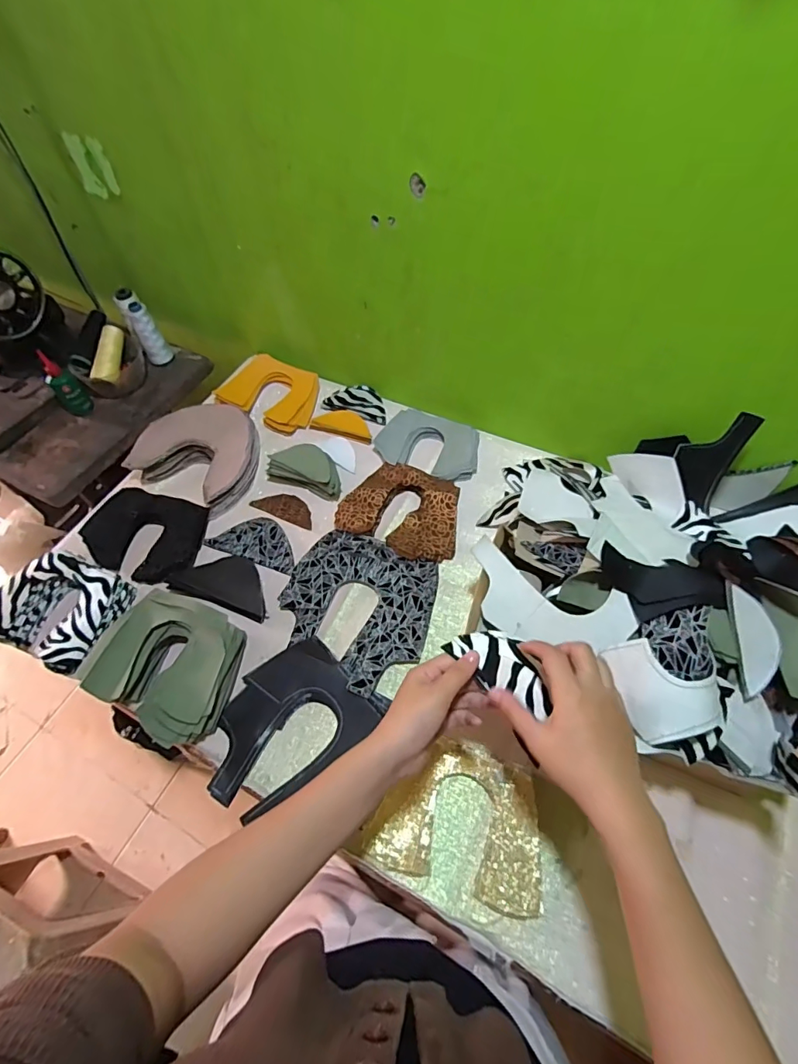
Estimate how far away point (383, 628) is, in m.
0.621
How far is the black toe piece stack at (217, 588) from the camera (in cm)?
66.0
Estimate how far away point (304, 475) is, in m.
0.716
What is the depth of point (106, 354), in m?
0.851
